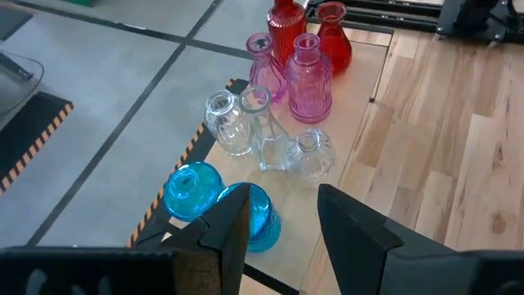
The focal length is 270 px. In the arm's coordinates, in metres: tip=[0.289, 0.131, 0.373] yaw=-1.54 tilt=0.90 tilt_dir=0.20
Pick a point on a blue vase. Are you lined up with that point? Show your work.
Blue vase: at (193, 187)
Where the gripper would land if lowered straight down: (321, 278)
Gap right in the image: about -0.119 m
Gap up in the image: about 0.073 m
Image right, in the arm's axes = (cos(yaw), sin(yaw)) = (cos(-1.54), sin(-1.54)) = (0.031, -1.000)
Image up, in the arm's axes = (-sin(yaw), cos(yaw)) = (1.000, 0.031)
Move = gap right * image right + gap up * image up = -0.119 * (0.031, -1.000) + 0.073 * (1.000, 0.031) = (0.069, 0.121) m
Target = tip + move = (0.289, 0.131) + (0.069, 0.121) = (0.358, 0.252) m
Distance to move = sqrt(0.069^2 + 0.121^2) = 0.139 m
Lined up (within 0.02 m)? 0.139 >= 0.02, so no
